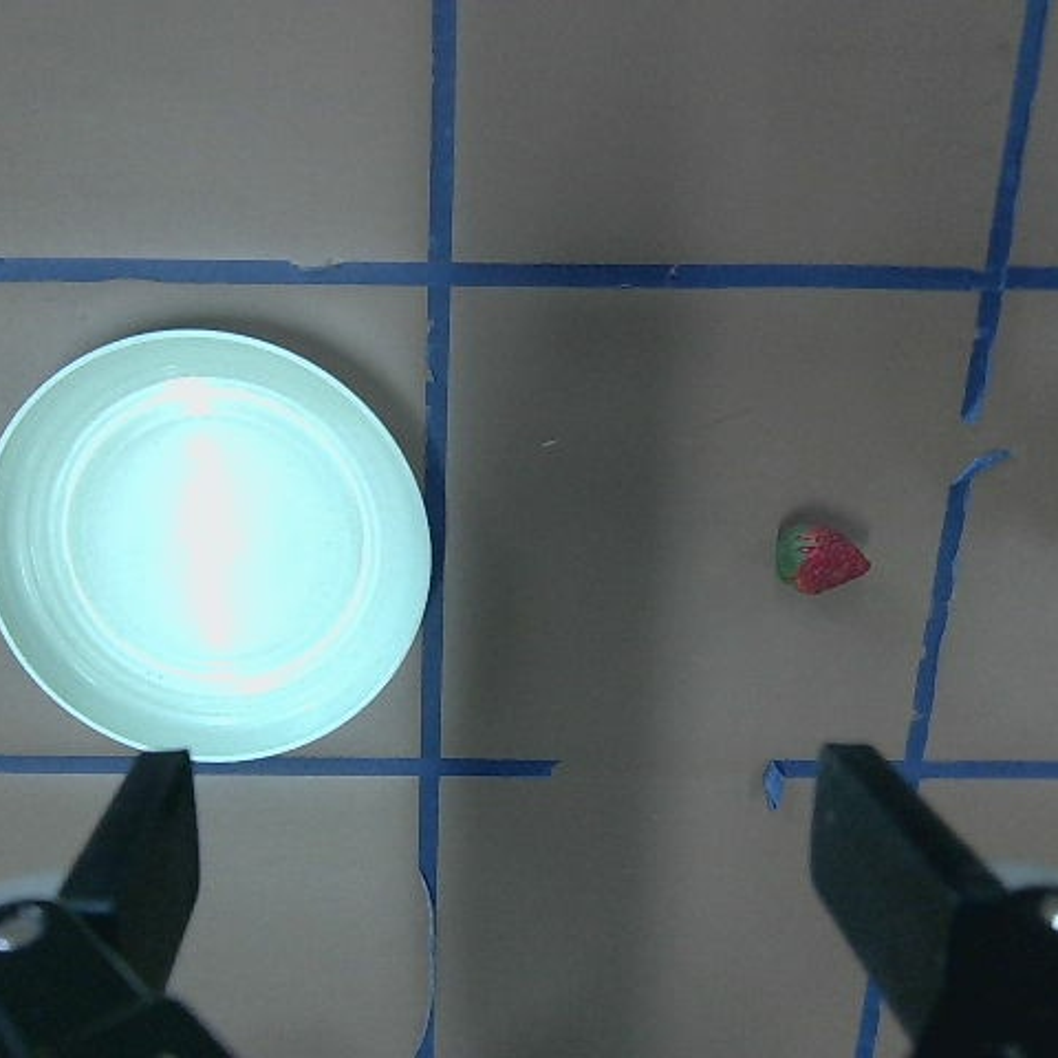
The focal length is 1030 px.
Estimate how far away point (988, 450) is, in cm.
46.3
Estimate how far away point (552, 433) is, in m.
0.459
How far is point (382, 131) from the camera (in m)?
0.423
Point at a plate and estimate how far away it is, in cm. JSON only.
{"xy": [206, 534], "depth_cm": 46.6}
